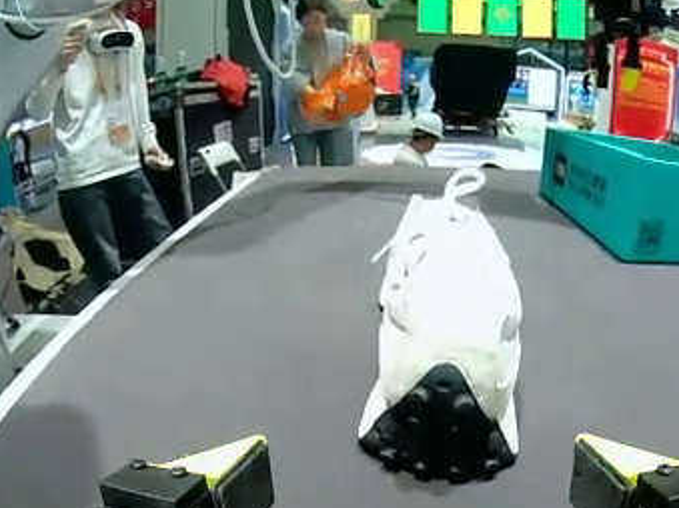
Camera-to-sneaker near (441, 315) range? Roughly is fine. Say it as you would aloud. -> eighteen centimetres
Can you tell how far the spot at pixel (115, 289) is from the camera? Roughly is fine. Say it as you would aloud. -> forty-eight centimetres
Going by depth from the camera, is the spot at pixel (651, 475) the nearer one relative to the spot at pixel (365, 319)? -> yes
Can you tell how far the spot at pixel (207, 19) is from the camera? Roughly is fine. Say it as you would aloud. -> four hundred forty-four centimetres
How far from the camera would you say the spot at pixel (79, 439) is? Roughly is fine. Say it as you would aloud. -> twenty-four centimetres
